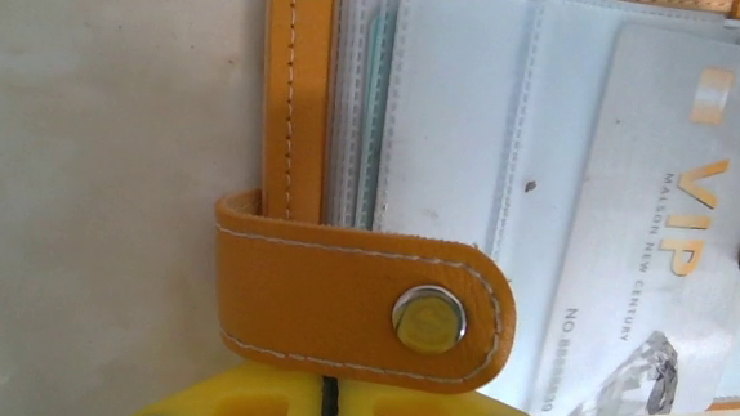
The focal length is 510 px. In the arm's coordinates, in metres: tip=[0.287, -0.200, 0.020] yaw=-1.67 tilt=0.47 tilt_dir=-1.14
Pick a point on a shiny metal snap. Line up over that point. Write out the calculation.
Shiny metal snap: at (428, 316)
Where the gripper would land: (314, 345)
Offset right in the image ≈ 0.003 m
Offset up in the image ≈ 0.022 m
Image right, in the arm's axes = (cos(yaw), sin(yaw)) = (cos(-1.67), sin(-1.67)) = (-0.099, -0.995)
Image up, in the arm's axes = (-sin(yaw), cos(yaw)) = (0.995, -0.099)
Move = offset right * image right + offset up * image up = 0.003 * (-0.099, -0.995) + 0.022 * (0.995, -0.099) = (0.022, -0.005) m
Goal = tip + move = (0.287, -0.200) + (0.022, -0.005) = (0.309, -0.205) m
Length of the move = sqrt(0.022^2 + (-0.005)^2) = 0.023 m
Already lined up (within 0.02 m)? 0.023 >= 0.02, so no
